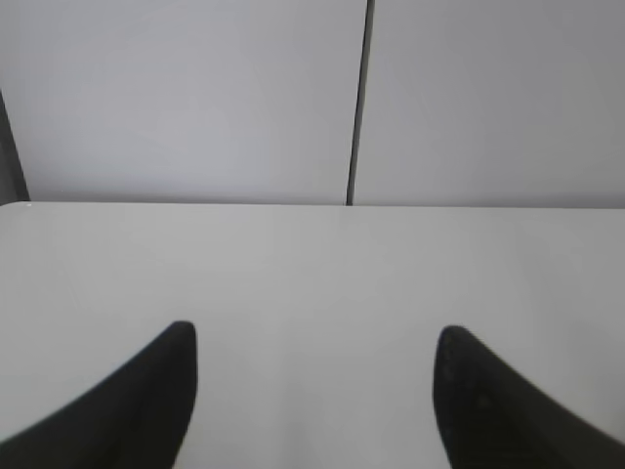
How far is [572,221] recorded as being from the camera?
585mm

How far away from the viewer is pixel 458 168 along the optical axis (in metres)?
0.593

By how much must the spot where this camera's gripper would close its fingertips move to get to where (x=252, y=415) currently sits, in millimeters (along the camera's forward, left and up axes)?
(215, 44, -101)

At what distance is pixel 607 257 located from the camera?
52.5cm

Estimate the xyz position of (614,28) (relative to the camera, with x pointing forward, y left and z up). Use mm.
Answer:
(513, -320, 201)

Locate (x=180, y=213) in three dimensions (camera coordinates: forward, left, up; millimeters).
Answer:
(547, 151, 6)

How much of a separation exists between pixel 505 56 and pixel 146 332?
0.453 meters

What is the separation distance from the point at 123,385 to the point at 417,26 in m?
0.492

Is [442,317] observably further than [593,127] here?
No

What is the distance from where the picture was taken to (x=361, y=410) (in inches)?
13.52

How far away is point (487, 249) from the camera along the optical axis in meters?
0.522

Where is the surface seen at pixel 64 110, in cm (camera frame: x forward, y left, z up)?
(52.9, 27.0, 11.7)

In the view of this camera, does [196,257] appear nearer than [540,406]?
No

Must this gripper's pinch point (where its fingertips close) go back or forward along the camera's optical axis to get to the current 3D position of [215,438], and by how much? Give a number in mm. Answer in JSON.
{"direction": "forward", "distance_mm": 199}

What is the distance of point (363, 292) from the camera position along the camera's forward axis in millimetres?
450

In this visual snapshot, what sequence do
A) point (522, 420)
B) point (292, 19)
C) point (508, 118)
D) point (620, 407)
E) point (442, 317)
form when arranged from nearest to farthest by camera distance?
point (522, 420)
point (620, 407)
point (442, 317)
point (292, 19)
point (508, 118)

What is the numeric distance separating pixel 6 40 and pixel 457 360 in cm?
55.4

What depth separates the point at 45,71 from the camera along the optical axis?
0.505m

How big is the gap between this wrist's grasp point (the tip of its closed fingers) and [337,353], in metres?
0.277

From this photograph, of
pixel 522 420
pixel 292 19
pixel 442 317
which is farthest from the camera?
pixel 292 19

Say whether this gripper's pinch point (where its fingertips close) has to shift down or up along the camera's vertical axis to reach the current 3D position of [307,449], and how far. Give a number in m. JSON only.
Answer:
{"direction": "down", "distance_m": 0.116}

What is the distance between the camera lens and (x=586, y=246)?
0.540m

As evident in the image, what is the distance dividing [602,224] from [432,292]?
274 mm

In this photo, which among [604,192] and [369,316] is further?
[604,192]

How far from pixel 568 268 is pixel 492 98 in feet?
0.664

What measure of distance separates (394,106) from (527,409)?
19.39 inches

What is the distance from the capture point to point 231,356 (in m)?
0.377
